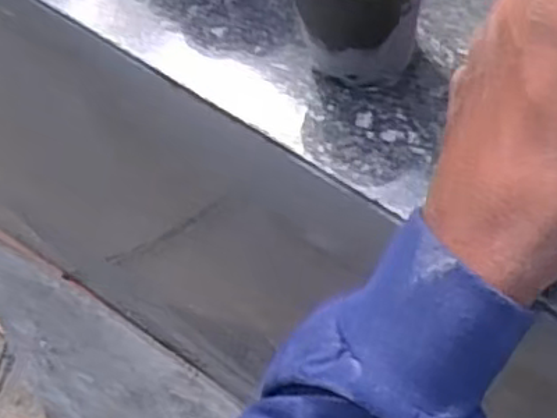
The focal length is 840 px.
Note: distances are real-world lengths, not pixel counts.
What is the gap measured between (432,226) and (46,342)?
1060mm

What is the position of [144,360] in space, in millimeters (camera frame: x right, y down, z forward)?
(-167, 191, 1079)

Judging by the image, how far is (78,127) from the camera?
1.51 m

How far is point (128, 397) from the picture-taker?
1.19 metres

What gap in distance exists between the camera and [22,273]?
3.647 feet

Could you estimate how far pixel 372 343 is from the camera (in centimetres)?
28.2

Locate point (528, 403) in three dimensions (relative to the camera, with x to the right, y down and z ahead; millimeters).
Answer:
(407, 315, 1333)

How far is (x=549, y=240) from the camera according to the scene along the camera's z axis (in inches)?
10.03

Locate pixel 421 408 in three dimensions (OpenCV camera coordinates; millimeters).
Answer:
(46, 65, 269)

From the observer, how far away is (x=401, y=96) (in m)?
0.37

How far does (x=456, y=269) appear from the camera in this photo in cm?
26.5

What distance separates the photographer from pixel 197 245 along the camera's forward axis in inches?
69.66

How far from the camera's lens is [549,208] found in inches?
9.93
